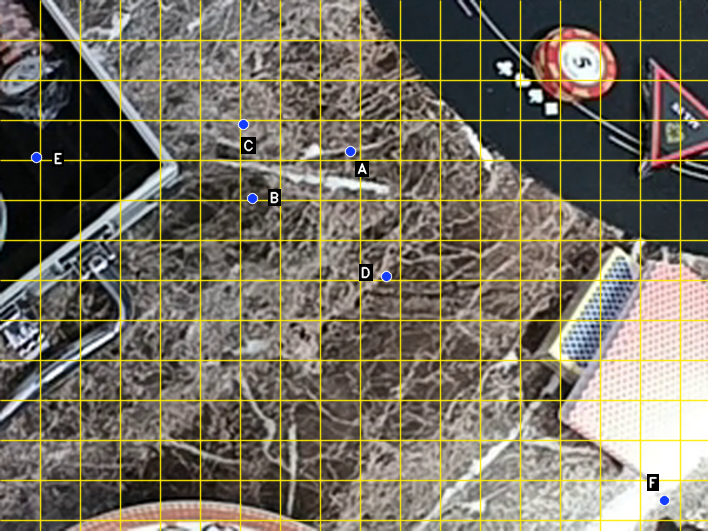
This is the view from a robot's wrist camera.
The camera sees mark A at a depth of 376 millimetres.
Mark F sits 358 millimetres from the camera.
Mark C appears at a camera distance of 373 millimetres.
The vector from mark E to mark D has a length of 177 millimetres.
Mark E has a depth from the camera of 343 millimetres.
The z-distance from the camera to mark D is 366 millimetres.
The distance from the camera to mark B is 366 millimetres.
